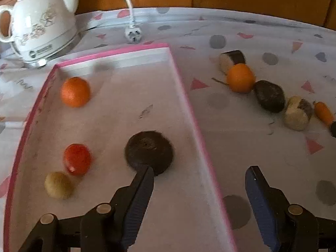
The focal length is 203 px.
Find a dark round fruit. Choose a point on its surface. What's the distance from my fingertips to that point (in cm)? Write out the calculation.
Where the fingertips would meet: at (197, 168), depth ≈ 13.1 cm
Dark round fruit: at (149, 152), depth ≈ 16.4 cm
Forward = object depth − fingertip depth = 16.4 − 13.1 = 3.3 cm
Right of the fingertips ≈ -4.0 cm
Down from the fingertips ≈ -0.4 cm
Straight-line distance = √(forward² + right² + down²) = √(3.3² + (-4.0)² + (-0.4)²) = 5.2 cm
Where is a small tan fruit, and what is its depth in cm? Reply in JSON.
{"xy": [58, 185], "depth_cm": 13.6}
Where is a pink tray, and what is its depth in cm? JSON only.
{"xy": [167, 204], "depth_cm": 15.6}
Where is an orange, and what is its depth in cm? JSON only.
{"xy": [76, 92], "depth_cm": 20.9}
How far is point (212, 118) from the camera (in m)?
0.231
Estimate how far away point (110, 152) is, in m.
0.187
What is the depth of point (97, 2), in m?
0.403
